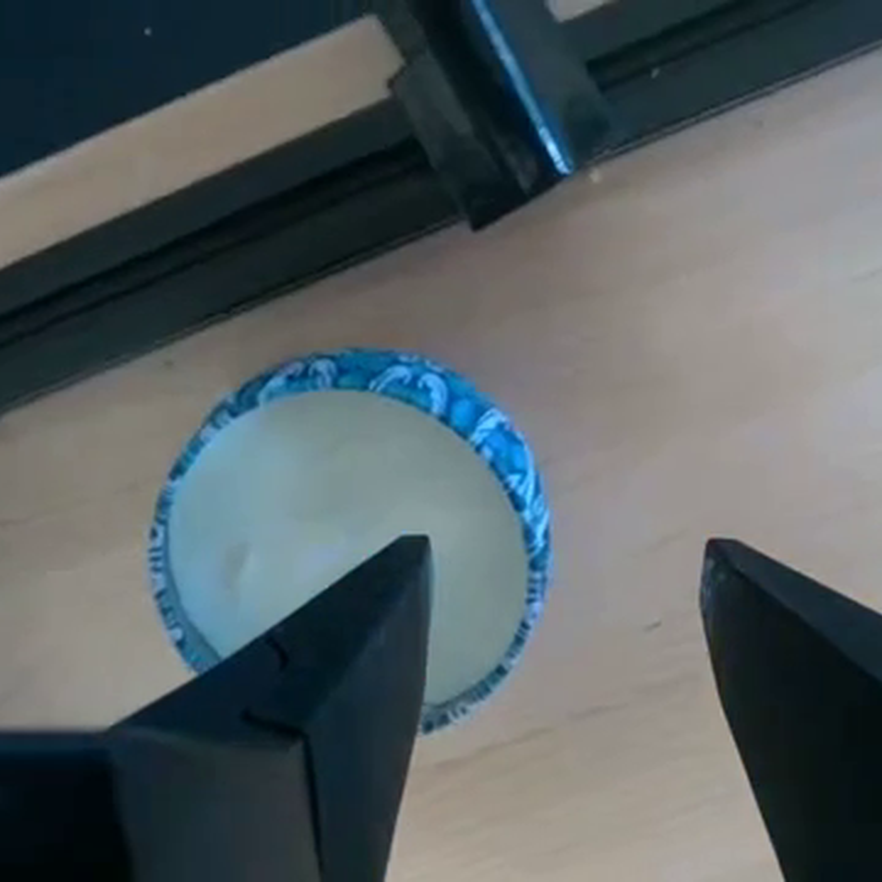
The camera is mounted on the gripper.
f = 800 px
Horizontal side of the blue-and-white patterned round candle holder seen at 361,452 where the fingertips appear: right
Horizontally, the gripper falls on this side of the blue-patterned holder seen at 398,376 in the photo: right
